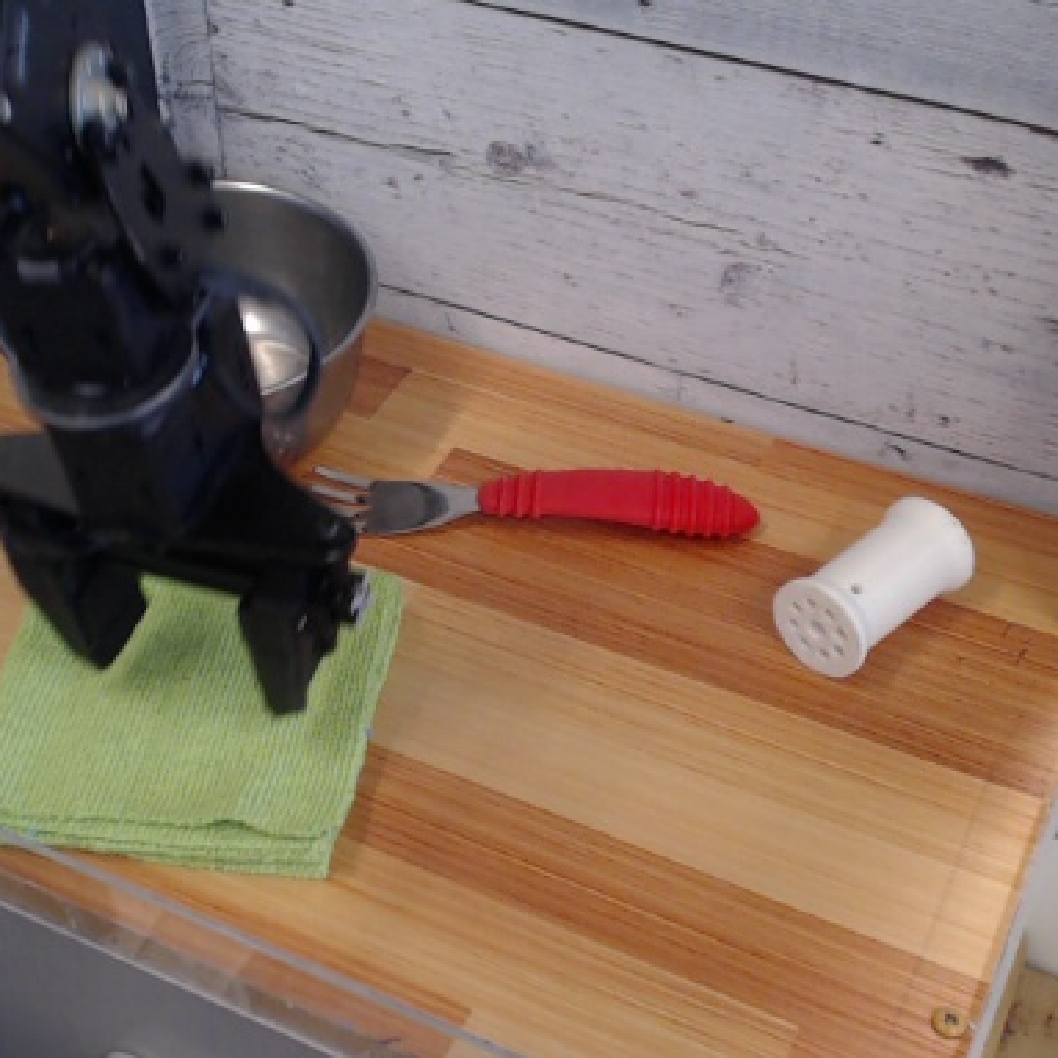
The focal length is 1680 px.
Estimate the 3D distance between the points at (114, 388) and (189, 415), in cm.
2.6
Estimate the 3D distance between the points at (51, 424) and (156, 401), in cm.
2.3
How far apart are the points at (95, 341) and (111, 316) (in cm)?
0.9
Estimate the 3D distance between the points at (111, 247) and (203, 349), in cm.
4.9
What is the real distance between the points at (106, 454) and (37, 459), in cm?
4.3
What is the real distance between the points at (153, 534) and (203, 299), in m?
0.06
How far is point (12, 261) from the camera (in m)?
0.33
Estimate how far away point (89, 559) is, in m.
0.42
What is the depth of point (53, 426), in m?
0.35
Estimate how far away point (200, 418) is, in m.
0.38
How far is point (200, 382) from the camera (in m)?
0.38
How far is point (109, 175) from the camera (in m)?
0.31
